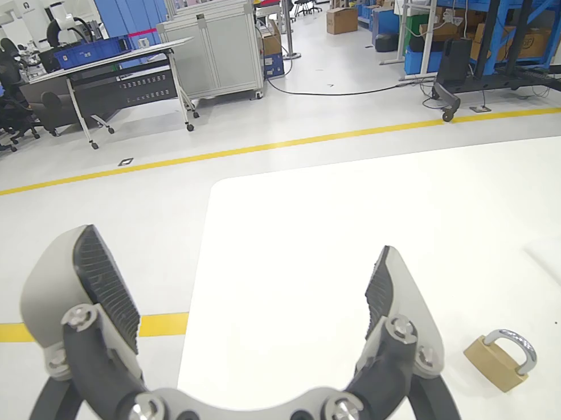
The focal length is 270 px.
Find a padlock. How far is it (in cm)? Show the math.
Location: (500, 361)
Opposite edges: (483, 336), (525, 378)
Span in the image = √((525 − 483)² + (378 − 336)²) = 59 px
True span ≈ 4.5 cm
Distance = focal length × true span ÷ span in the image = 270 × 4.5 ÷ 59 = 20.6 cm
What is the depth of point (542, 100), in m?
1.970
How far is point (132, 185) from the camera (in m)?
2.086
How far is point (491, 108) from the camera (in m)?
2.012
